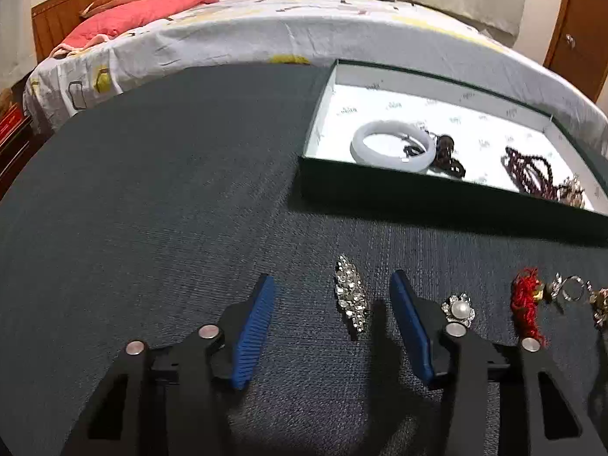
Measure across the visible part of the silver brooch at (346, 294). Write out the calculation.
True span: about 1.4 cm
Edge pixels: (336, 297), (364, 290)
Span in the image = sqrt((364 - 336)^2 + (297 - 290)^2) = 29 px
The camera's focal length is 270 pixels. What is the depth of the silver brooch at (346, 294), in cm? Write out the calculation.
Distance from the camera = focal length * true span / span in the image = 270 * 1.4 / 29 = 13.0 cm
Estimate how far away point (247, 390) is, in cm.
9.8
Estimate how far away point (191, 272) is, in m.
0.14
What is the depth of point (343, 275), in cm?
13.6
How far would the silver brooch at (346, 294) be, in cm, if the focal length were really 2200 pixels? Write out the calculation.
Distance from the camera = focal length * true span / span in the image = 2200 * 1.4 / 29 = 106.2 cm
